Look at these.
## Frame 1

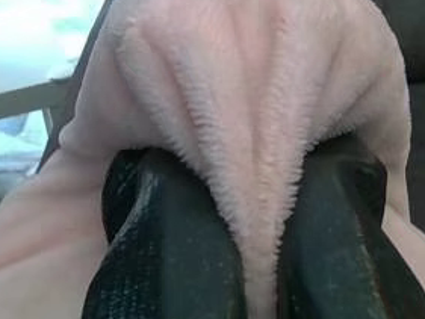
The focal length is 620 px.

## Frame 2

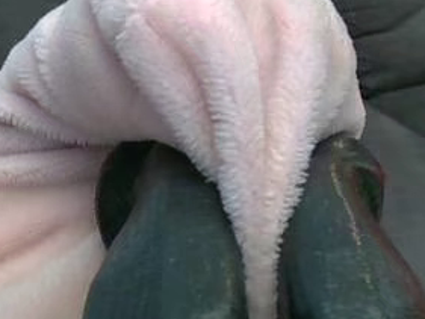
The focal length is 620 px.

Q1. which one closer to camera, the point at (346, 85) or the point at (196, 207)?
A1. the point at (196, 207)

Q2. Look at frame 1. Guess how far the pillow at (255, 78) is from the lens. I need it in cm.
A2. around 7.6 cm

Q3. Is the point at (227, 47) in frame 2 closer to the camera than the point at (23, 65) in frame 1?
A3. yep

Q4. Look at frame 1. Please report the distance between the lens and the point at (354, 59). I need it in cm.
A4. around 8.5 cm

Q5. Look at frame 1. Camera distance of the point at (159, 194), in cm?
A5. around 6.9 cm

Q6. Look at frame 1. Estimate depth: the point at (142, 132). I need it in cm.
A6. around 8.4 cm

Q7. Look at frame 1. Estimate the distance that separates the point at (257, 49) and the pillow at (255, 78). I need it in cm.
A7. around 0.5 cm

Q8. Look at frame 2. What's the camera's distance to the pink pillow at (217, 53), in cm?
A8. around 6.9 cm

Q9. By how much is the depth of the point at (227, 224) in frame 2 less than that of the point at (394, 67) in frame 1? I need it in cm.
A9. 3.2 cm

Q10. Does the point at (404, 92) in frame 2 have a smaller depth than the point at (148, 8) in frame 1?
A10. nope

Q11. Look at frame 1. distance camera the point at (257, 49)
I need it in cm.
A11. around 7.8 cm

